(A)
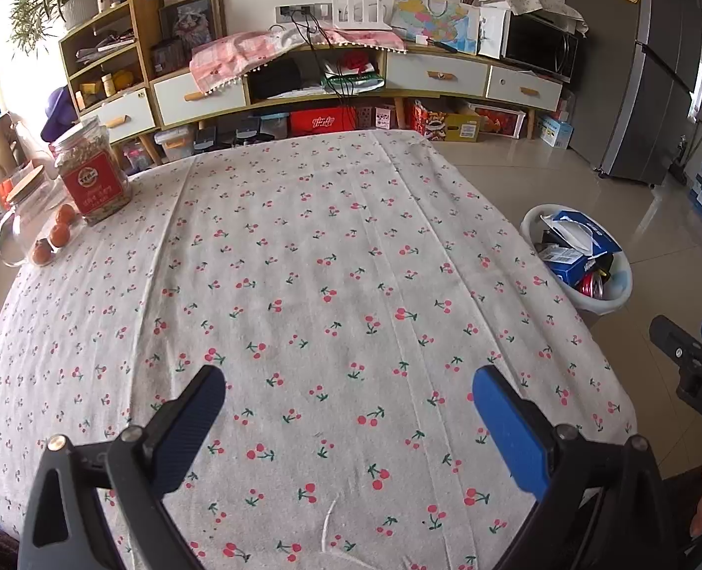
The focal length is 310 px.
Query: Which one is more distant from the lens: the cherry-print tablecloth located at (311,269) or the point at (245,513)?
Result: the cherry-print tablecloth located at (311,269)
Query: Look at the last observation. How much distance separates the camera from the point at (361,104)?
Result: 117.0 cm
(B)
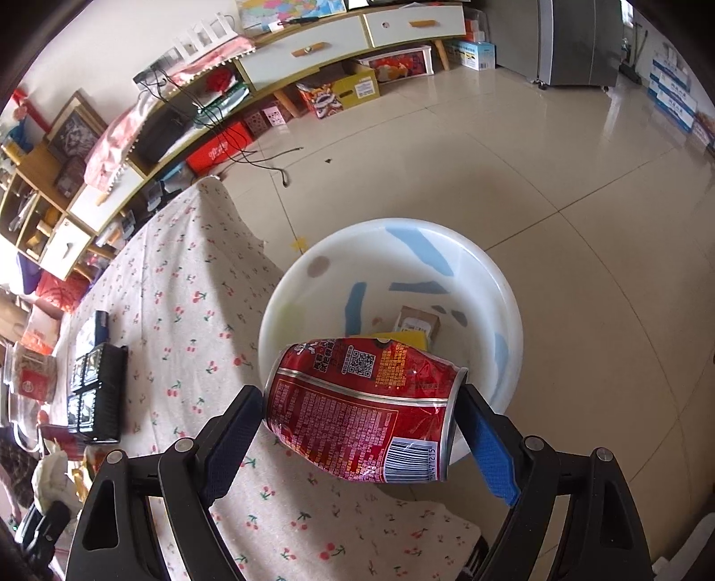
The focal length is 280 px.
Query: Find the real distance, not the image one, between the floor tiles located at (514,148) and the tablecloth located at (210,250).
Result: 81.3 cm
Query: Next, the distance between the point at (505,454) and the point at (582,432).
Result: 48.4 cm
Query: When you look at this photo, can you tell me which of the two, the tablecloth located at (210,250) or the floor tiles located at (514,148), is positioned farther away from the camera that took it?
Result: the floor tiles
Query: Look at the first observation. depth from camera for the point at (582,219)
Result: 30.2 cm
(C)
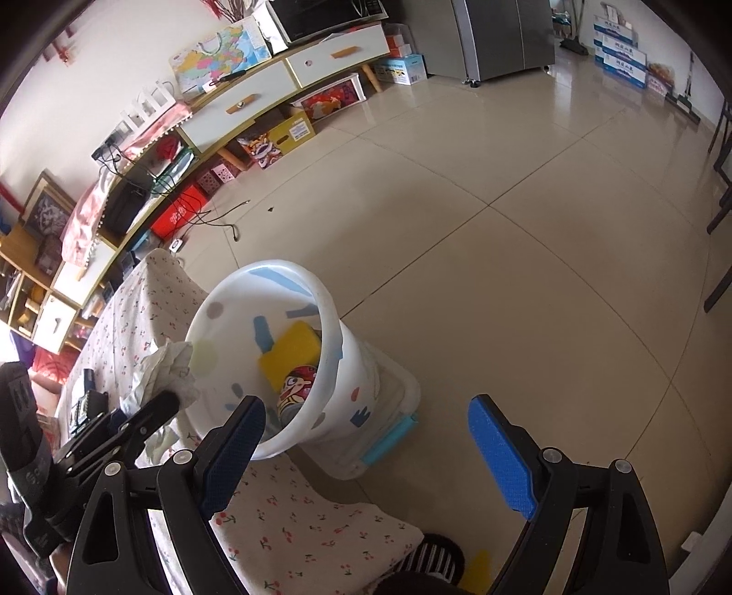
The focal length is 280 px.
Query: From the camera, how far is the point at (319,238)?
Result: 69.6 cm
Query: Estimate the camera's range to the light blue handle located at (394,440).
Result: 34.0 cm
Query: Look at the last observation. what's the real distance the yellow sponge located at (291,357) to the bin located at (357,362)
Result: 11.0 cm
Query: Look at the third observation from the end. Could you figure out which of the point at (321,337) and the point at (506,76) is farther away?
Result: the point at (506,76)
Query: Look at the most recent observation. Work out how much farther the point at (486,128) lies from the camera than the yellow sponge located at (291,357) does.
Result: 38.0 cm
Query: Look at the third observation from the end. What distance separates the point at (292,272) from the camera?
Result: 27.6 cm
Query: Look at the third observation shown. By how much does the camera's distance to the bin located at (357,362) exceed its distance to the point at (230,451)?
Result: 19.9 cm
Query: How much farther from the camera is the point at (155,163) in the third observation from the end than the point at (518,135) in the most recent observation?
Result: 41.6 cm
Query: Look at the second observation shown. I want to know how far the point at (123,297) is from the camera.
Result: 26.2 cm
